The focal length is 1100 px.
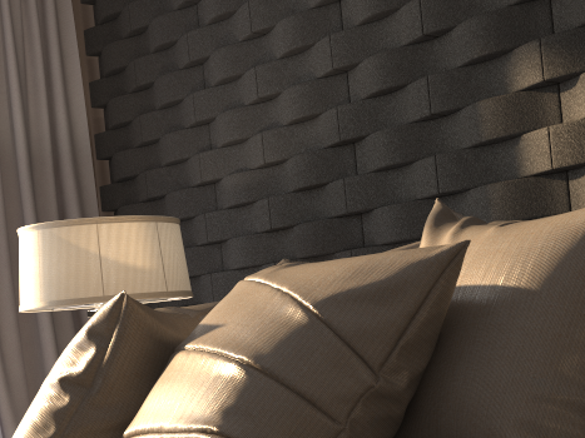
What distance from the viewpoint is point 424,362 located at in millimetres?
1663

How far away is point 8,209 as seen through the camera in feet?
14.4

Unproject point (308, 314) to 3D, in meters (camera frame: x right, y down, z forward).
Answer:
(0.02, 0.14, 1.64)

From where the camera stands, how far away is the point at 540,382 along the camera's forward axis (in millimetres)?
1549

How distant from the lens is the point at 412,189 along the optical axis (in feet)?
9.48

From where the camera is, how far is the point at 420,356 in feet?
5.43

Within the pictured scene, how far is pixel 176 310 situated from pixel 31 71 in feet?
8.41

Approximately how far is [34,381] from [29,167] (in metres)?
0.79

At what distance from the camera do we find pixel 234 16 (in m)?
3.62

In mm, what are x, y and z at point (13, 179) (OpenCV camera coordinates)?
(-1014, -137, 4406)

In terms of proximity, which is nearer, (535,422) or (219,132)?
(535,422)

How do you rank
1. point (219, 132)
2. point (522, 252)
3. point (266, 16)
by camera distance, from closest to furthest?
point (522, 252) → point (266, 16) → point (219, 132)

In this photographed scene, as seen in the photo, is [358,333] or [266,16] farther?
[266,16]

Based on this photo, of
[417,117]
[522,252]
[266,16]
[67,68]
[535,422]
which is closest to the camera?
[535,422]

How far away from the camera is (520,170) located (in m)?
2.55

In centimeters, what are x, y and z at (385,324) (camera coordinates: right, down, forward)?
(13, 15, 161)

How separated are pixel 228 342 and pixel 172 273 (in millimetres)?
1494

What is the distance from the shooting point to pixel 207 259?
3833 millimetres

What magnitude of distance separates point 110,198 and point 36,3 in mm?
794

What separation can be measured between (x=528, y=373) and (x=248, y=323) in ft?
1.41

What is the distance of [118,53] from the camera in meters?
4.28

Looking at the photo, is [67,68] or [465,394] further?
[67,68]

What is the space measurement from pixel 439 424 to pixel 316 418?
0.64 ft
